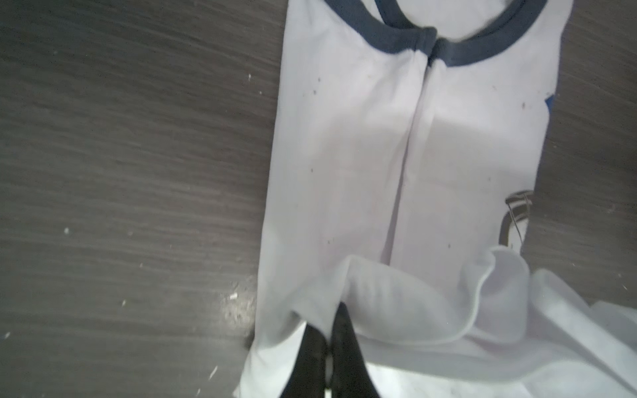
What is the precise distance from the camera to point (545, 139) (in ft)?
0.698

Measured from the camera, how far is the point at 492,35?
0.176 meters

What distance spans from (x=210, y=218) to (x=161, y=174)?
42 millimetres

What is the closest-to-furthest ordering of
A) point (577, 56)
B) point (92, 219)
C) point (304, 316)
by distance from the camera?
1. point (304, 316)
2. point (92, 219)
3. point (577, 56)

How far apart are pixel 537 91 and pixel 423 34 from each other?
0.124 meters

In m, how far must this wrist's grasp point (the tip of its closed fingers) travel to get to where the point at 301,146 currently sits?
0.105

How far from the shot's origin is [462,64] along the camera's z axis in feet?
0.580

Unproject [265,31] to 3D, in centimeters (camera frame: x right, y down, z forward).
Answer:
(-4.0, -10.9, 16.0)

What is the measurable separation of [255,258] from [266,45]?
0.147 metres

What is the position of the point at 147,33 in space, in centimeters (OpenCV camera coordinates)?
(-11.6, -9.9, 14.8)

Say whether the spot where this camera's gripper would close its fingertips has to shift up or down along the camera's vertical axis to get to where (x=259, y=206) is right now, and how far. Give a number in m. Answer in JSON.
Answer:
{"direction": "up", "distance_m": 0.042}

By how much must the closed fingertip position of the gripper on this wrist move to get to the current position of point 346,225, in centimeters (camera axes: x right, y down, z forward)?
(1.9, -2.8, 7.1)

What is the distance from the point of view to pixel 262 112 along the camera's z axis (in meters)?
0.164

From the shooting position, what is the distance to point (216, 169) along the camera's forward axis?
0.527ft

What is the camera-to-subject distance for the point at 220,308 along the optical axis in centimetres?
16.6

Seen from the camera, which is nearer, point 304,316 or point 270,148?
point 304,316

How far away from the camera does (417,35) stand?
16.5cm

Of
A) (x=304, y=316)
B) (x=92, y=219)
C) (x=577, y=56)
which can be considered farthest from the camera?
(x=577, y=56)

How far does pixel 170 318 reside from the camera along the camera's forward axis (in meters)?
0.160

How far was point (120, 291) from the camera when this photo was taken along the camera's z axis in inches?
6.03

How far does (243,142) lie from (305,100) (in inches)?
2.08

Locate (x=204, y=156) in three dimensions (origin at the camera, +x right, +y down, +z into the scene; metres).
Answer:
(-0.083, -0.025, 0.159)

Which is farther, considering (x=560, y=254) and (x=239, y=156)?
(x=560, y=254)

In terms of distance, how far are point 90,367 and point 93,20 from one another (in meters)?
0.216

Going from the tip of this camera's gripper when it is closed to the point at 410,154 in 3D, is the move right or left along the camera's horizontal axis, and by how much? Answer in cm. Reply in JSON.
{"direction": "right", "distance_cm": 6.9}

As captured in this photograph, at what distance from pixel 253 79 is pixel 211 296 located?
0.500 ft
